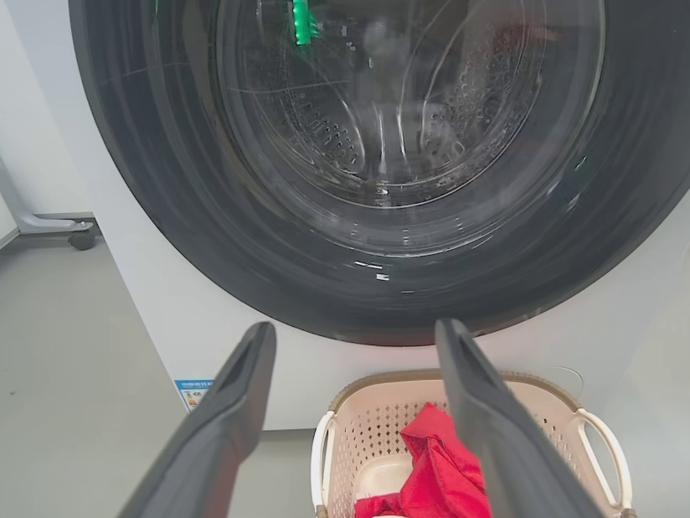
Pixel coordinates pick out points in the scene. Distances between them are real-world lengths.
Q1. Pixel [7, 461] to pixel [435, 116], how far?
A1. Approx. 0.716 meters

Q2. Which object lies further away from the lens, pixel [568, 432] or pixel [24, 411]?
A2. Pixel [24, 411]

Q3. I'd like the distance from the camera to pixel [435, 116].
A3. Approx. 0.372 meters

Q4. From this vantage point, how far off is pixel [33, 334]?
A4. Approx. 0.778 meters

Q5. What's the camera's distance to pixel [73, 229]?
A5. Approx. 1.047 meters

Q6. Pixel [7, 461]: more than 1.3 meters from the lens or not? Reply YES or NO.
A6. NO

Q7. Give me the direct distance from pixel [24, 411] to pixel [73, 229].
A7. Approx. 0.558 meters

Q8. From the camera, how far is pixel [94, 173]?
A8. Approx. 0.362 meters

